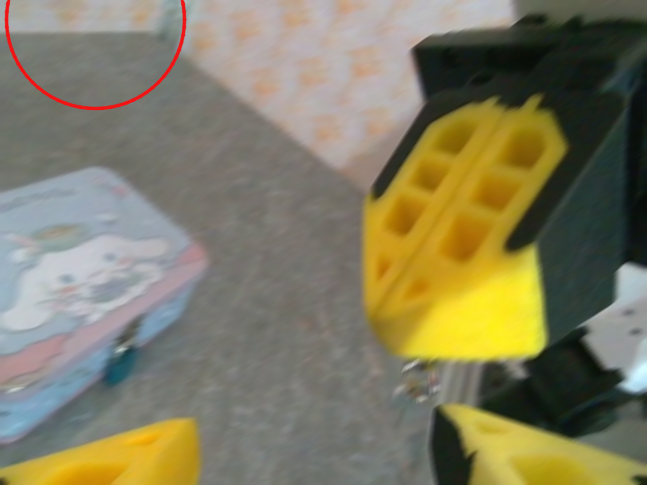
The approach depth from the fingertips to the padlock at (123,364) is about 17.8 cm.
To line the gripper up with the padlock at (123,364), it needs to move 13.6 cm to the left.
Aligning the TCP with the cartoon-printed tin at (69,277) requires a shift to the left.
